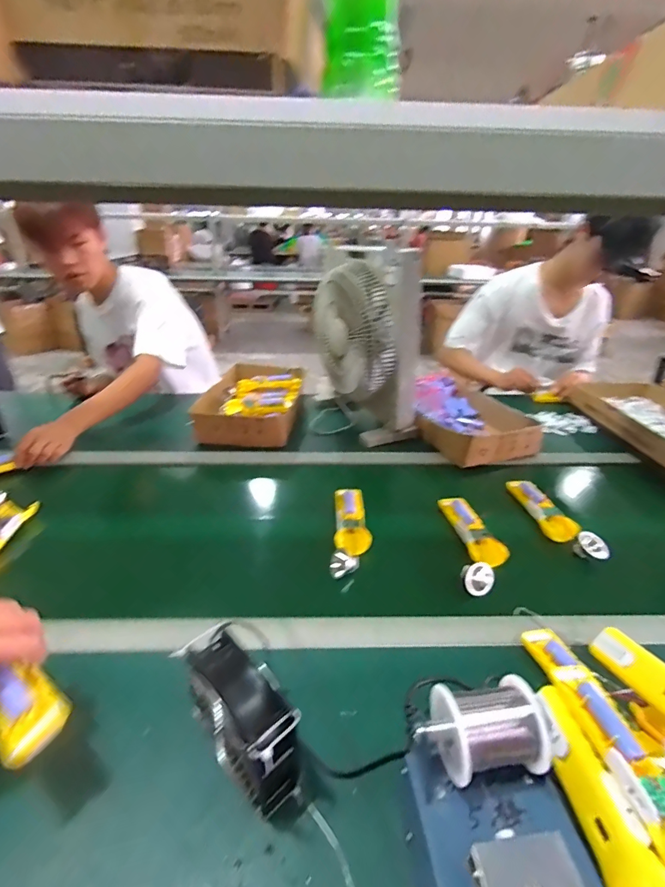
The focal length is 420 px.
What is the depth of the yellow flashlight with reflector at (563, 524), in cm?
74.6
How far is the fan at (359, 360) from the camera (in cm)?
100.0
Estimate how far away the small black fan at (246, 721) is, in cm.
39.1
